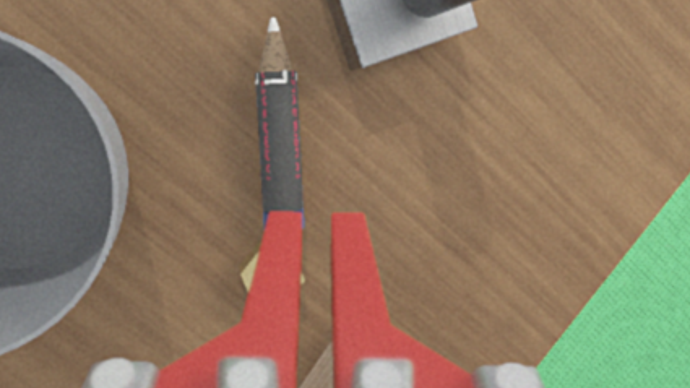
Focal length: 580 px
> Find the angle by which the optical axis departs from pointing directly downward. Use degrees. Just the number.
17
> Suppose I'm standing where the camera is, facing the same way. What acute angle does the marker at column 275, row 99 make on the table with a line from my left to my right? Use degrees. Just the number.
88
